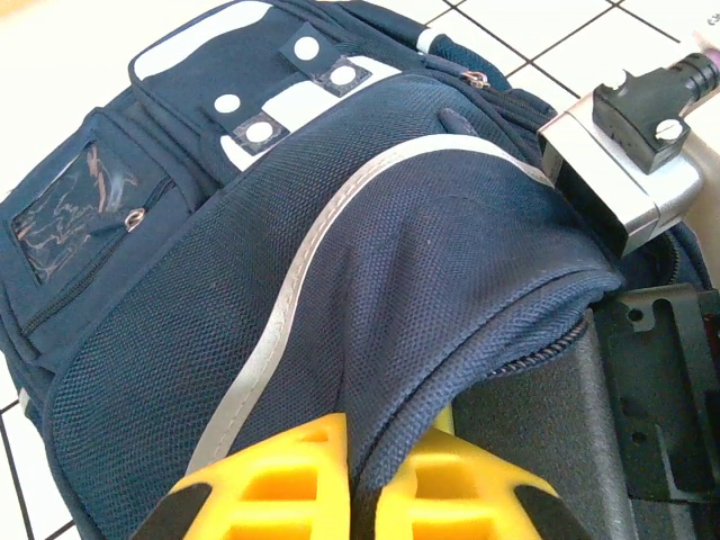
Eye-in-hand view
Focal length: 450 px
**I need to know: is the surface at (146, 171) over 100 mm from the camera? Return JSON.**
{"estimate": true}

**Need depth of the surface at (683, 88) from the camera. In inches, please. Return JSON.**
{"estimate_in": 4.1}

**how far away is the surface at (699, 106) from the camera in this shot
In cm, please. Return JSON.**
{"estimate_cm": 10.4}

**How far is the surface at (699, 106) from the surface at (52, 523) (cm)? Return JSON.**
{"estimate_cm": 38.3}

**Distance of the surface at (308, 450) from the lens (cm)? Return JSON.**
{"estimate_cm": 7.4}

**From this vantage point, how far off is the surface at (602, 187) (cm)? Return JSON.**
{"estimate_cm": 11.1}

